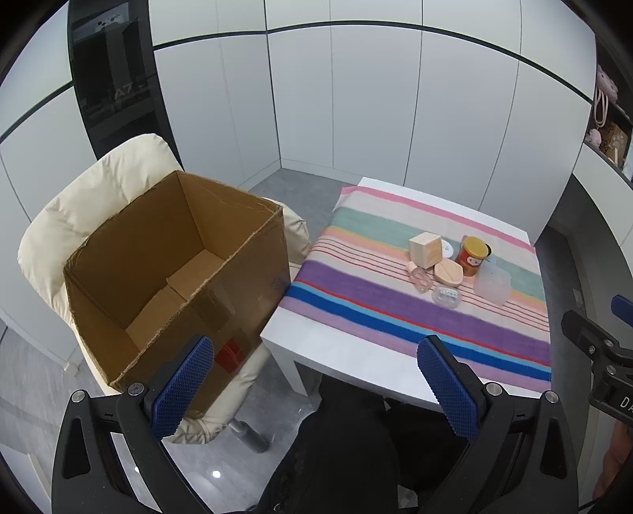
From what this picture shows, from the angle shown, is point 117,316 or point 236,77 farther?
point 236,77

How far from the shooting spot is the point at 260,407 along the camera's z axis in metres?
0.692

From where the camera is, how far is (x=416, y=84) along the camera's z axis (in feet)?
2.786

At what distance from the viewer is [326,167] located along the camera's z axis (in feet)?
4.961

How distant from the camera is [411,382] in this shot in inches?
12.25

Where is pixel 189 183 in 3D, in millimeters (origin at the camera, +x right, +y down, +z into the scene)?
(-238, -159, 400)

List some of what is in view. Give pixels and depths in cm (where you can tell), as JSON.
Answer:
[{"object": "open cardboard box", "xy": [174, 273], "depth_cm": 49.5}, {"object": "cream chair", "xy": [91, 198]}]

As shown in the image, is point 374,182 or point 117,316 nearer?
point 117,316

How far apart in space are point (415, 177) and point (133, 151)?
1328 mm

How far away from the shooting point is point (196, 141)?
3.305 ft

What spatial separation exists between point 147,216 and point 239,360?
0.319 meters

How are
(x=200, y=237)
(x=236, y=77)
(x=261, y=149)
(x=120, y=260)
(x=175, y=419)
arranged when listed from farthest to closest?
(x=261, y=149) → (x=236, y=77) → (x=200, y=237) → (x=120, y=260) → (x=175, y=419)

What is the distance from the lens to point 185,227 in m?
0.476

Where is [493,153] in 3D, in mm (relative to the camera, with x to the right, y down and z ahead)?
(896, -567, 864)

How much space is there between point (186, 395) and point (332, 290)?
1.175 feet

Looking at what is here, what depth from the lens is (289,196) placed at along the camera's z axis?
1.445 m

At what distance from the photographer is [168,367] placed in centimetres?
7.5

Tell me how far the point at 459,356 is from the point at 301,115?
1510 millimetres
